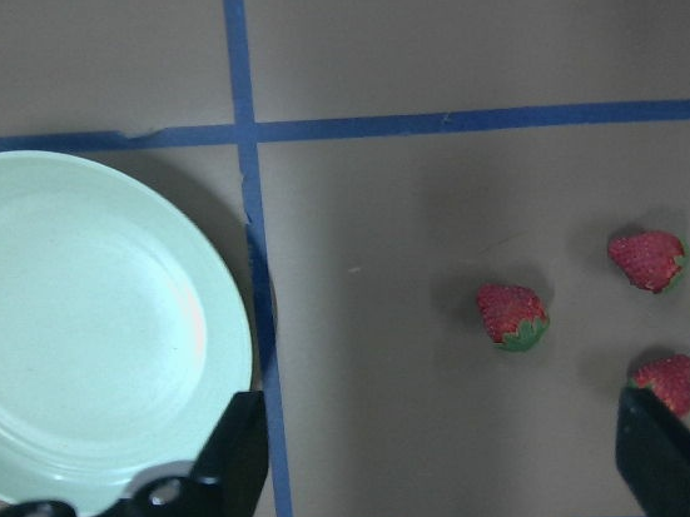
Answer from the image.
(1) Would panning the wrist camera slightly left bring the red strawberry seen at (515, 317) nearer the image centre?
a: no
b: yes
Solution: a: no
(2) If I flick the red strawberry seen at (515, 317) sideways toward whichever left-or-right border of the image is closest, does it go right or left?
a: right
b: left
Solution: a: right
